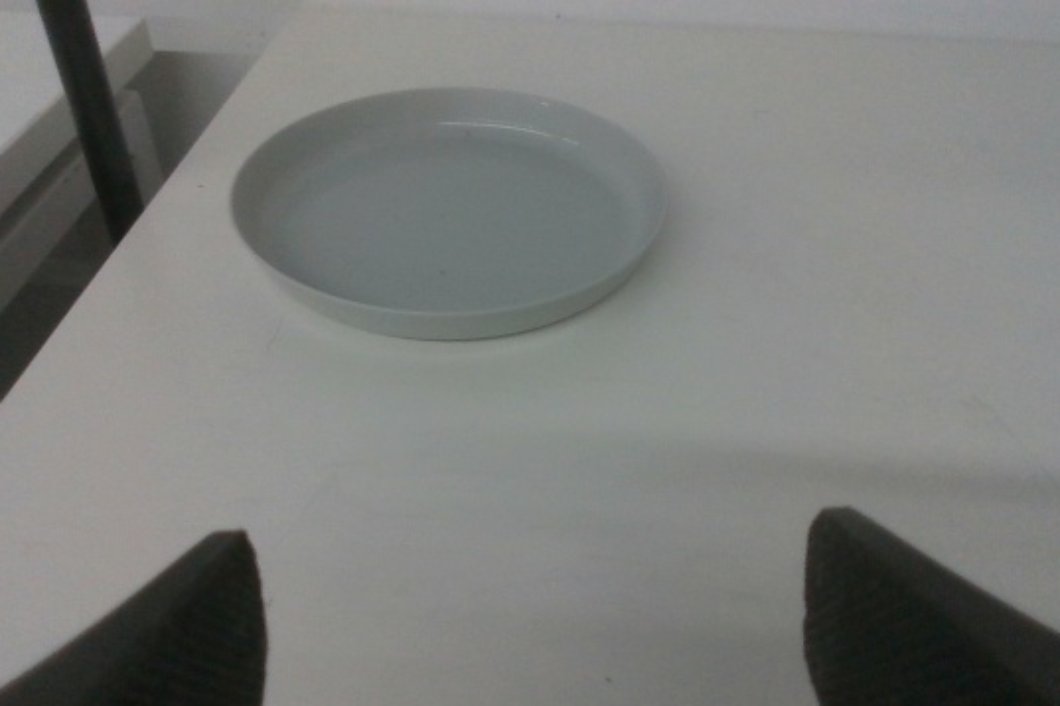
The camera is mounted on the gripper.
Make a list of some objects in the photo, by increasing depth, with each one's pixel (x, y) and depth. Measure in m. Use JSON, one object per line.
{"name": "black metal pole", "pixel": [70, 46], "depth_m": 0.369}
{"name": "gray round plate", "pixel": [451, 213], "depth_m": 0.397}

